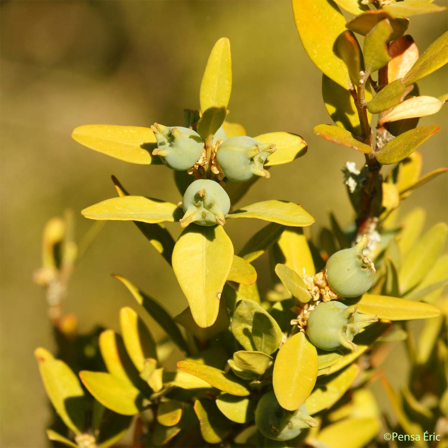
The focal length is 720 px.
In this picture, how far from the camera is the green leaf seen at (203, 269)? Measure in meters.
0.106 m.
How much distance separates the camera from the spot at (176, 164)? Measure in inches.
4.3 in.
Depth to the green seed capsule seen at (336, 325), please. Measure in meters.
0.107 m.
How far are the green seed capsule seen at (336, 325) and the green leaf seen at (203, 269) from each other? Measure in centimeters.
2.1 cm.
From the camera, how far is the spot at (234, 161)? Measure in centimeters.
10.6 cm.
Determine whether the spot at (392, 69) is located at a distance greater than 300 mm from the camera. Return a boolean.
False
